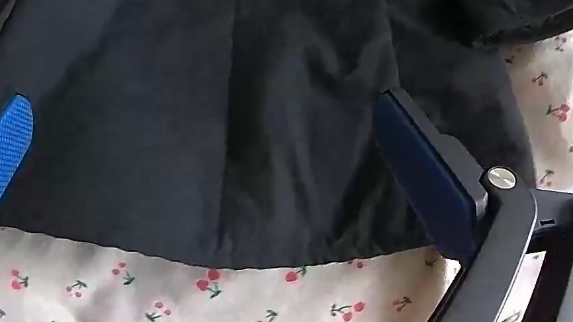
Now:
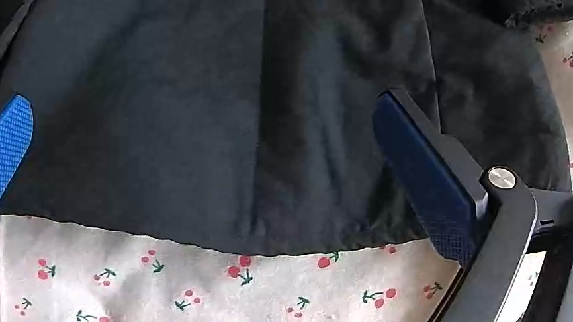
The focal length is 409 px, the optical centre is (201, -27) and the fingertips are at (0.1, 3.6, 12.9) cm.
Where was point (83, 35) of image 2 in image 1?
[56, 53]
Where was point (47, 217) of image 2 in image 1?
[20, 228]
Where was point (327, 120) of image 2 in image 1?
[294, 139]
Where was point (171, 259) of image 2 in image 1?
[141, 272]
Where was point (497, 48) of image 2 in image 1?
[465, 70]
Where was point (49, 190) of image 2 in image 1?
[24, 202]
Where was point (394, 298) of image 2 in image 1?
[363, 311]
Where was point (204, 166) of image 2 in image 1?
[173, 181]
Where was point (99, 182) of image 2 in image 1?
[72, 195]
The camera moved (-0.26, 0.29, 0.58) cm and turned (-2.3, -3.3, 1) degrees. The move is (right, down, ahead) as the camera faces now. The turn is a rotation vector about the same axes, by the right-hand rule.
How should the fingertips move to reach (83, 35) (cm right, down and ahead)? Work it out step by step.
In image 1: (56, 53)
Lens distortion: small
Corrected for the turn = (56, 53) rotated by (2.3, 3.3, -1) degrees = (84, 37)
Shift in y = 37 - 35 = 2 px, too small to triangulate
Depth: about 19.7 cm
Right of the camera: about -5.9 cm
Down from the camera: about 3.1 cm
From the fingertips = (right, down, depth) - fingertips = (-5.9, 3.1, 19.7) - (0.1, 3.6, 12.9) = (-6.0, -0.5, 6.8) cm
Between the fingers? no
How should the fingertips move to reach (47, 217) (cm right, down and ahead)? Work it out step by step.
In image 1: (20, 228)
Lens distortion: too large to triangulate
Depth: about 14.4 cm
Right of the camera: about -6.6 cm
Down from the camera: about 10.5 cm
From the fingertips = (right, down, depth) - fingertips = (-6.6, 10.5, 14.4) - (0.1, 3.6, 12.9) = (-6.7, 6.9, 1.5) cm
Between the fingers? no
